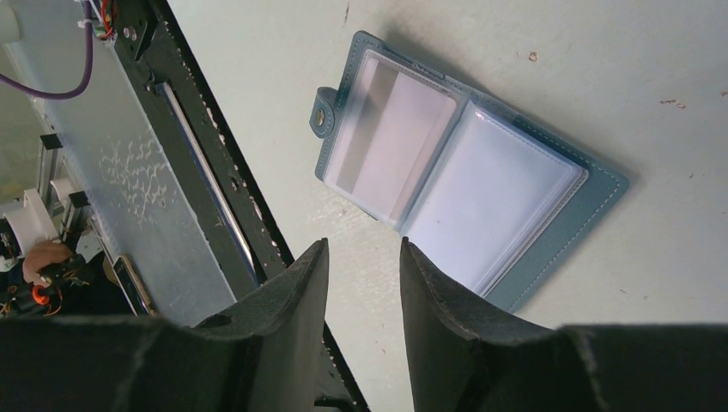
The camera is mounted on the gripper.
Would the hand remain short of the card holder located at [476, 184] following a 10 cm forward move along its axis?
No.
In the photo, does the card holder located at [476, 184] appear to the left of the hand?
No.
